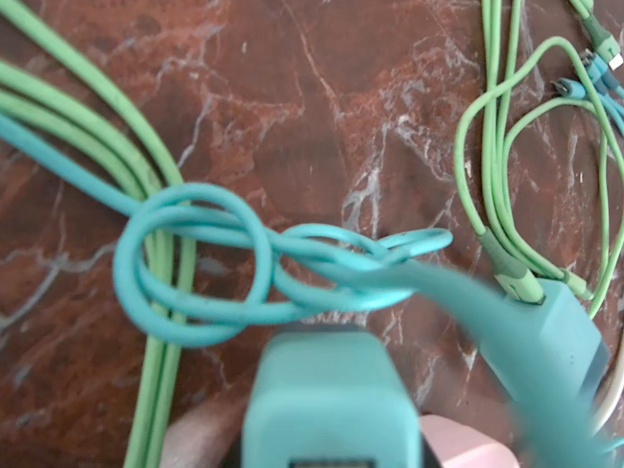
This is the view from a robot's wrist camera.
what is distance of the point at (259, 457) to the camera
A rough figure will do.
6 cm.
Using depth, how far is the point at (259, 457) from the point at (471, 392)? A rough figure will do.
14 cm.
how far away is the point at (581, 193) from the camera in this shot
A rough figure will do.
23 cm.
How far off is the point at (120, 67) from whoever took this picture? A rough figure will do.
10 cm.
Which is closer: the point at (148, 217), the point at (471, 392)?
The point at (148, 217).
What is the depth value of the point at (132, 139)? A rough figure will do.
10 cm.
